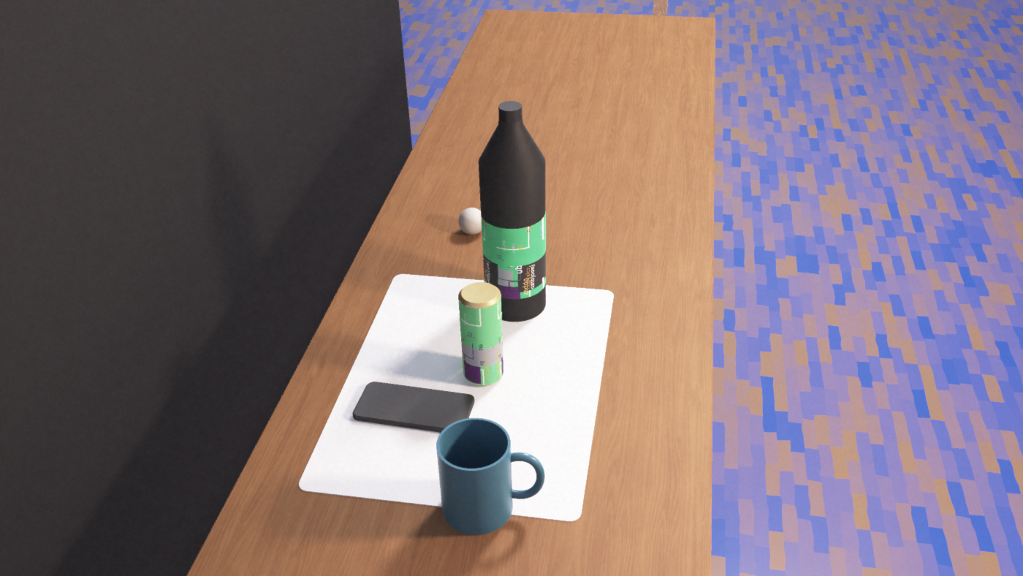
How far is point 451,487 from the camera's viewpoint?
1.063 m

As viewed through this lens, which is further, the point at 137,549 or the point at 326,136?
the point at 326,136

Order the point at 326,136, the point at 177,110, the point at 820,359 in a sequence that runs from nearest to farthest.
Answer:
the point at 177,110 < the point at 326,136 < the point at 820,359

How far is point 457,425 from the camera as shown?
1.096m

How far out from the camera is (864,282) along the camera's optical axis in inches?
109.08

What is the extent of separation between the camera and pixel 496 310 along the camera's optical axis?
123.1 cm

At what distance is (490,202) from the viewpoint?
51.31 inches

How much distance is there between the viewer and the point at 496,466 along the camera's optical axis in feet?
3.429

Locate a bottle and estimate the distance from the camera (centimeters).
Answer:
(514, 216), 130.3 centimeters

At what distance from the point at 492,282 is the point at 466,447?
0.321m

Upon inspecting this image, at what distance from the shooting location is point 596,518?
111.0 cm

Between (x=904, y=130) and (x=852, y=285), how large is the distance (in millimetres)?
1027

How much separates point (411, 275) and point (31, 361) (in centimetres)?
55.4

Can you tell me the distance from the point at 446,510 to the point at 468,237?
0.589 m

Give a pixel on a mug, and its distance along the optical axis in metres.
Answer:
(483, 487), 1.053 metres

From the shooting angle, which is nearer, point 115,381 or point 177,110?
point 115,381

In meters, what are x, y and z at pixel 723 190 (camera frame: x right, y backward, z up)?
(0.683, -3.201, 0.314)

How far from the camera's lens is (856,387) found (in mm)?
2419

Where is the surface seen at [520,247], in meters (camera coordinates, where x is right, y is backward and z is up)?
(0.012, -1.332, 0.054)
